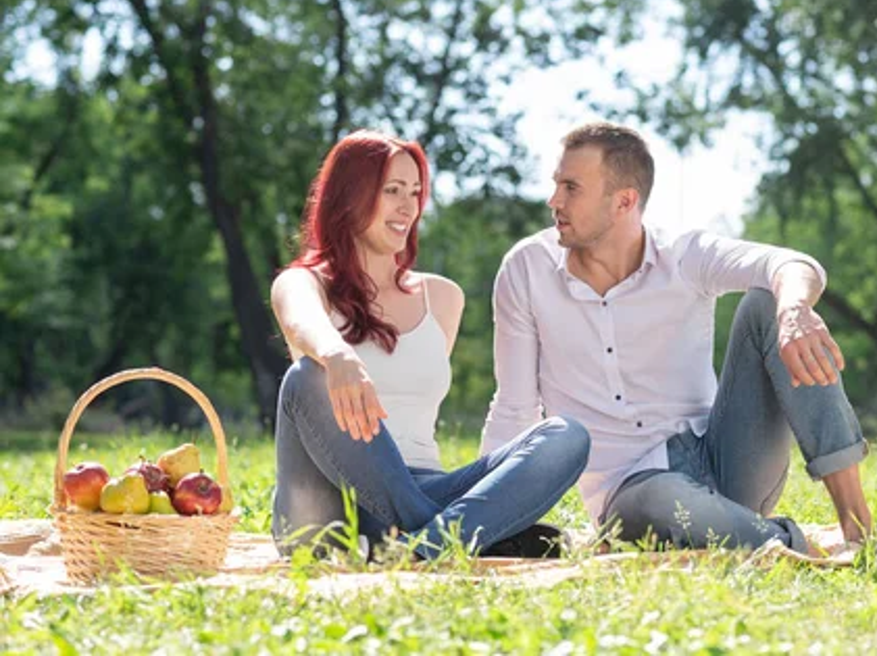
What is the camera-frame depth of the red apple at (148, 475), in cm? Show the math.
Opposite edges: (133, 463), (168, 492)
Actual size across the view ~ 15.4 cm
Apparent size = sqrt((168 - 133)**2 + (492 - 463)**2) = 45 px
Focal length ~ 1550 px
Depth = focal length * actual size / apparent size = 1550 * 15.4 / 45 = 530.4 cm
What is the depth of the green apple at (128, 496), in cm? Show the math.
Opposite edges: (99, 496), (149, 496)
Actual size across the view ~ 16.2 cm
Apparent size = 149 - 99 = 50 px
Depth = focal length * actual size / apparent size = 1550 * 16.2 / 50 = 502.2 cm
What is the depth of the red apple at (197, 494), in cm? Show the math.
Opposite edges: (170, 495), (223, 495)
Actual size across the view ~ 17.6 cm
Apparent size = 223 - 170 = 53 px
Depth = focal length * actual size / apparent size = 1550 * 17.6 / 53 = 514.7 cm
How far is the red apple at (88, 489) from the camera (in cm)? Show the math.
Opposite edges: (86, 461), (86, 510)
Actual size across the view ~ 15.9 cm
Apparent size = 510 - 461 = 49 px
Depth = focal length * actual size / apparent size = 1550 * 15.9 / 49 = 503.0 cm
